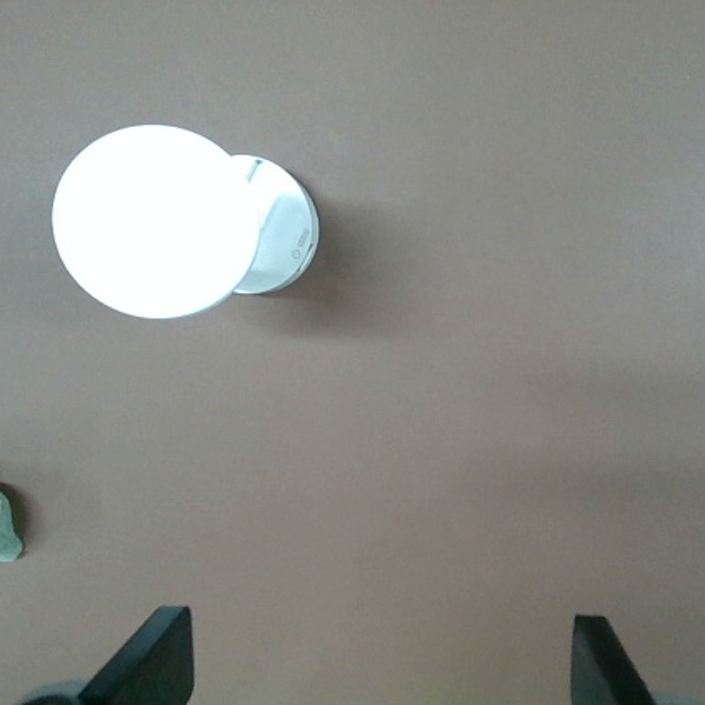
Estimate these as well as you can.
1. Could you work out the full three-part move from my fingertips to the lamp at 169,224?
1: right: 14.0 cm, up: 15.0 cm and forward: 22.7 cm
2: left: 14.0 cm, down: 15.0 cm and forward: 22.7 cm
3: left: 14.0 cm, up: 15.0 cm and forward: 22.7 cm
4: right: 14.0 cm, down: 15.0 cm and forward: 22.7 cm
3
